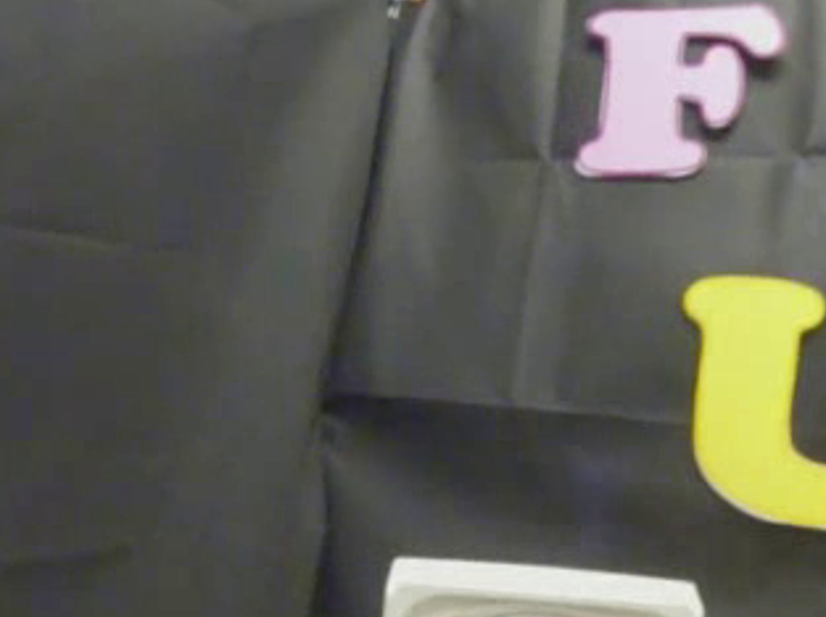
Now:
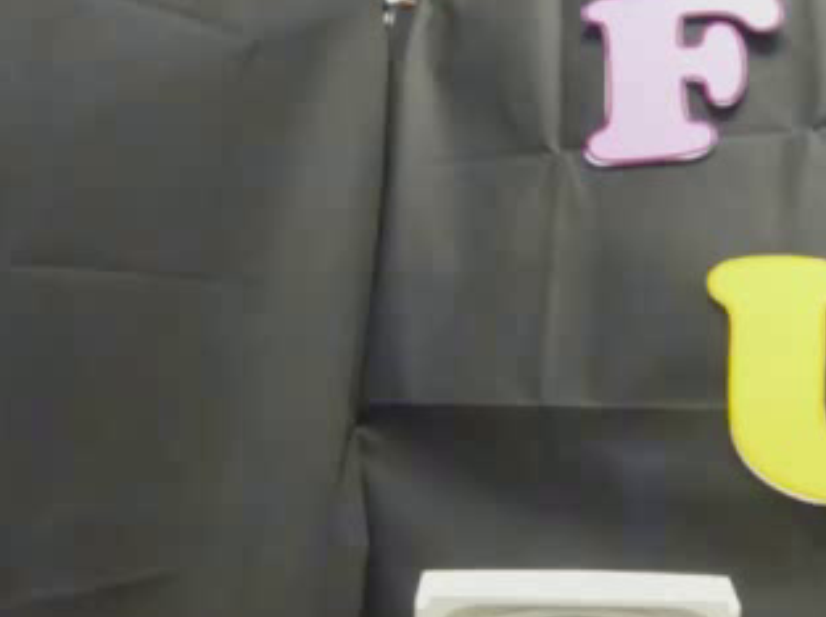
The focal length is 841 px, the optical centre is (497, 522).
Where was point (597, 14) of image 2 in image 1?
[602, 26]
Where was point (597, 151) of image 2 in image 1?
[587, 161]
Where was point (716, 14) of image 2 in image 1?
[719, 36]
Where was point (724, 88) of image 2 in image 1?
[719, 109]
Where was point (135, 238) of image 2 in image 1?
[125, 209]
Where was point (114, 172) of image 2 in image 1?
[112, 142]
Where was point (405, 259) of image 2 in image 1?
[384, 253]
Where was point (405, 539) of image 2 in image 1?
[361, 529]
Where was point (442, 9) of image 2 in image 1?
[447, 8]
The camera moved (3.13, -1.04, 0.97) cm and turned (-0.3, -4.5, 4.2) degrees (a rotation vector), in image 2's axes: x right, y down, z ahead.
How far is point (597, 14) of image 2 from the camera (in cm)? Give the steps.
Same point in image 1: (602, 26)
Lens distortion: too large to triangulate
Depth ≈ 112.2 cm
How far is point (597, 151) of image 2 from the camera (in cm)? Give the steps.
Same point in image 1: (587, 161)
Lens distortion: too large to triangulate
Depth ≈ 113.9 cm
